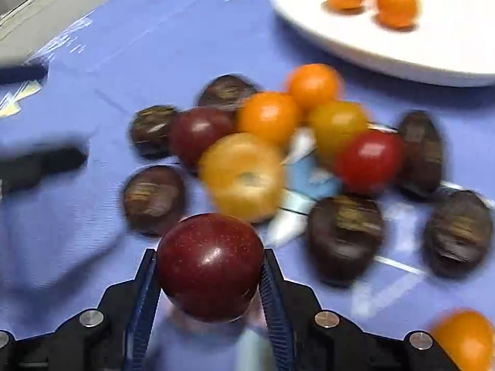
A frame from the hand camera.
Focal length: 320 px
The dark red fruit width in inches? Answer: Around 1.4 inches.
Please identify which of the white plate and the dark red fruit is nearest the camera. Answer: The dark red fruit.
